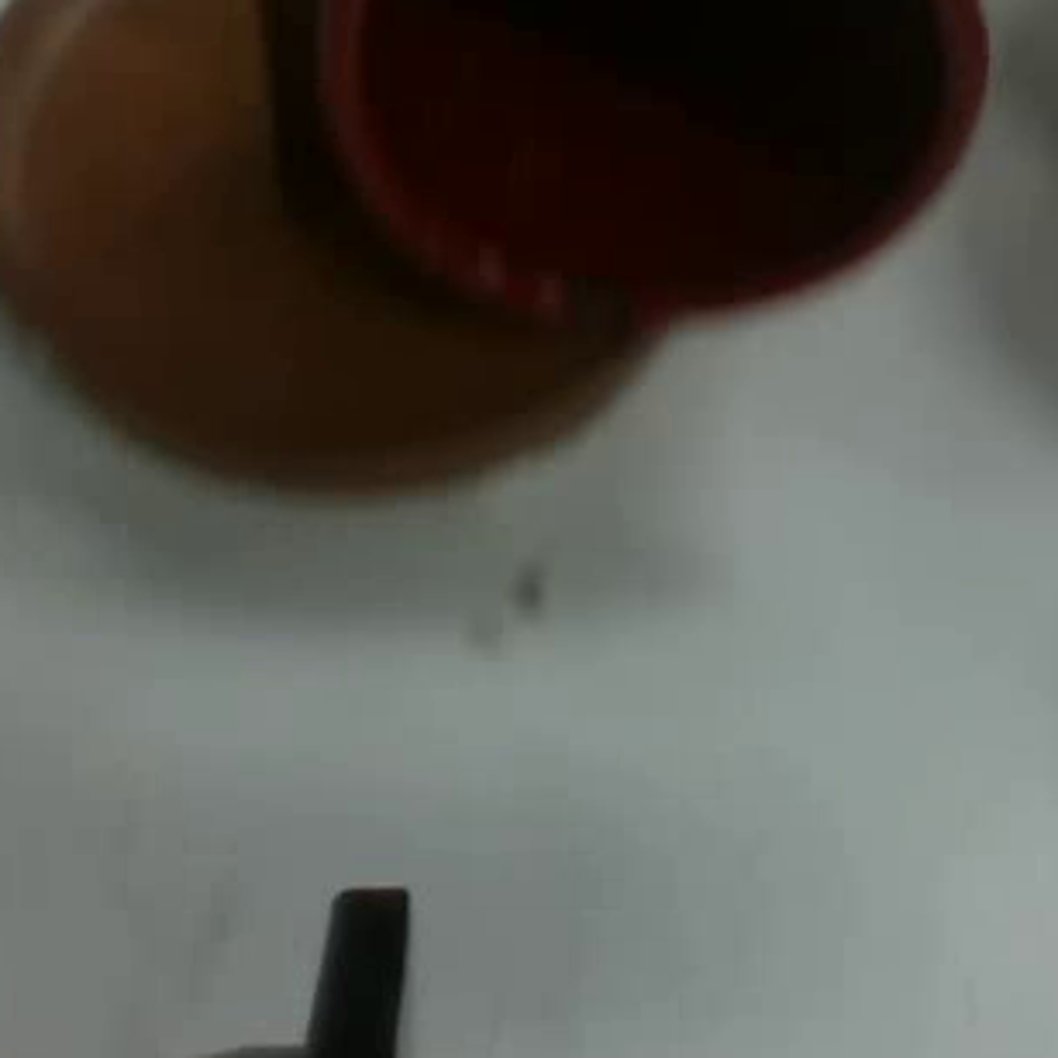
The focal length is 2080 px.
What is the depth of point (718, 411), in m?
0.406
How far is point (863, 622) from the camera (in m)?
0.383
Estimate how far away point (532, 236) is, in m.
0.368
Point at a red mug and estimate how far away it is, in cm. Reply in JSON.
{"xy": [656, 36], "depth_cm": 39.0}
